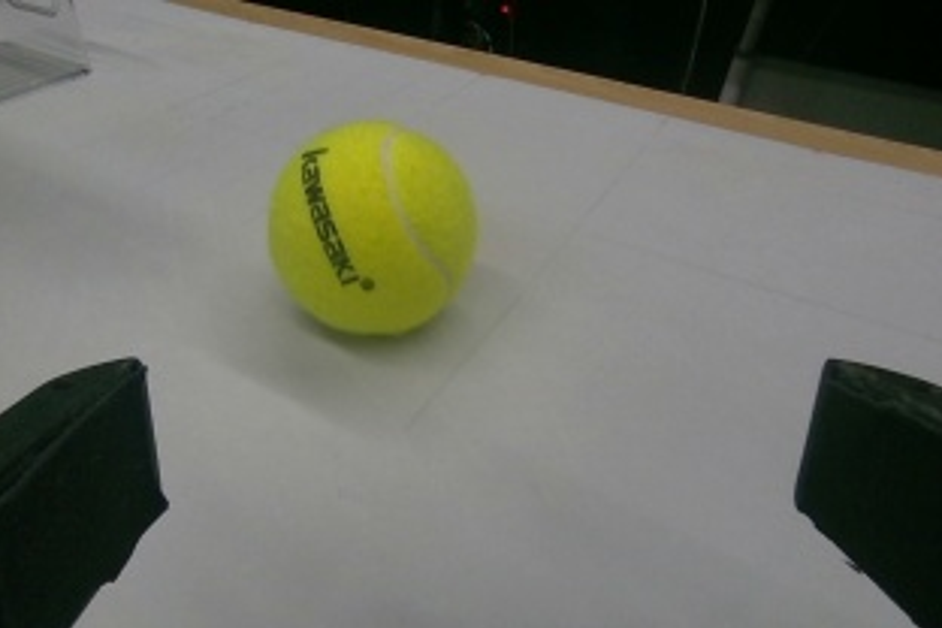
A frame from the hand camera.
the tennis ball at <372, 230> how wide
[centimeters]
5.9
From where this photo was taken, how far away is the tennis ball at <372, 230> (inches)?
7.0
